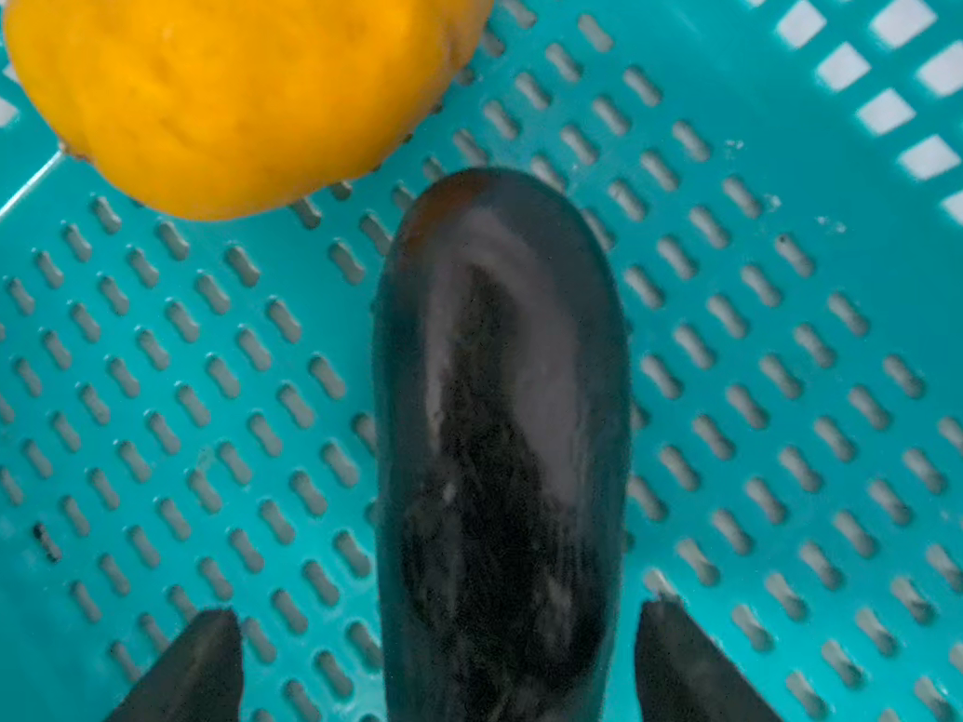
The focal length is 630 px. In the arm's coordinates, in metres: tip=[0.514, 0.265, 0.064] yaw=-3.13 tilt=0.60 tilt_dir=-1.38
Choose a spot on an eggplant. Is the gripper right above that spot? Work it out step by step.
Eggplant: pixel (501, 330)
Where the gripper would land: (424, 637)
Gap right in the image ≈ 0.011 m
Gap up in the image ≈ 0.043 m
Image right, in the arm's axes = (cos(yaw), sin(yaw)) = (cos(-3.13), sin(-3.13)) = (-1.000, -0.012)
Image up, in the arm's axes = (-sin(yaw), cos(yaw)) = (0.012, -1.000)
Move = gap right * image right + gap up * image up = 0.011 * (-1.000, -0.012) + 0.043 * (0.012, -1.000) = (-0.010, -0.043) m
New position = tip + move = (0.514, 0.265) + (-0.010, -0.043) = (0.504, 0.222) m
Distance to move = sqrt((-0.010)^2 + (-0.043)^2) = 0.044 m
Lined up (within 0.02 m)? 0.044 >= 0.02, so no
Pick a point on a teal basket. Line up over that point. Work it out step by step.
Teal basket: pixel (910, 44)
Where the gripper would land: (424, 637)
Gap right in the image ≈ 0.079 m
Gap up in the image ≈ 0.086 m
Image right, in the arm's axes = (cos(yaw), sin(yaw)) = (cos(-3.13), sin(-3.13)) = (-1.000, -0.012)
Image up, in the arm's axes = (-sin(yaw), cos(yaw)) = (0.012, -1.000)
Move = gap right * image right + gap up * image up = 0.079 * (-1.000, -0.012) + 0.086 * (0.012, -1.000) = (-0.078, -0.087) m
New position = tip + move = (0.514, 0.265) + (-0.078, -0.087) = (0.436, 0.178) m
Distance to move = sqrt((-0.078)^2 + (-0.087)^2) = 0.117 m
Lined up before moving (within 0.02 m)? 0.117 >= 0.02, so no
